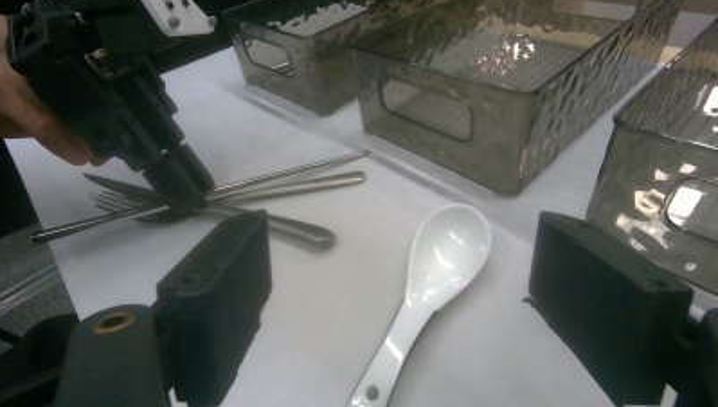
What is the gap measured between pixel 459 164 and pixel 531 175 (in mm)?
49

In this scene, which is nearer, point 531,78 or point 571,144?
point 571,144

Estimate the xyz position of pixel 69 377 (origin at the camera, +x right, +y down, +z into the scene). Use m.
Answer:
(-0.038, 0.023, 0.051)

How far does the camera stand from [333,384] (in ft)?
0.61

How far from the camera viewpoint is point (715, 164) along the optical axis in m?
0.16

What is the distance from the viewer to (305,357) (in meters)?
0.20

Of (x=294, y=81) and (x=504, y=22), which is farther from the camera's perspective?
(x=504, y=22)

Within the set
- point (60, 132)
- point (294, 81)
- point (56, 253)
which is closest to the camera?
point (60, 132)

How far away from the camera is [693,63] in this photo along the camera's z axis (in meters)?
0.25

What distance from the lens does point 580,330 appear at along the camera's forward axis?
0.266 ft

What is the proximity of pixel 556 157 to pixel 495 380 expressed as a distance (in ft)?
0.58

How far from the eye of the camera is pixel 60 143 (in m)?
0.24

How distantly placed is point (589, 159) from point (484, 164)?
0.288 feet

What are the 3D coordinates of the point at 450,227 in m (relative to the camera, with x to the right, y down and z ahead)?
(0.056, 0.015, 0.239)

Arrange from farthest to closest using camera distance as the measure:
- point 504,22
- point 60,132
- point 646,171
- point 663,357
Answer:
point 504,22 → point 60,132 → point 646,171 → point 663,357

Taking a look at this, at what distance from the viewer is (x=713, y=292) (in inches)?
7.42

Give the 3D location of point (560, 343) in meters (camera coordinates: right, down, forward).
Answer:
(0.098, 0.068, 0.187)

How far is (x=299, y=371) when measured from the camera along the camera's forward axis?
7.57 inches

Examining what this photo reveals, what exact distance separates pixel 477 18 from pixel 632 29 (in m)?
0.15

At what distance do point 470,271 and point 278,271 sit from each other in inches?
4.52

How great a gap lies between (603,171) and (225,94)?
38.2 centimetres

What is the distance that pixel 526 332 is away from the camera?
19.2 cm

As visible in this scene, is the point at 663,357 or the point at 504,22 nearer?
the point at 663,357
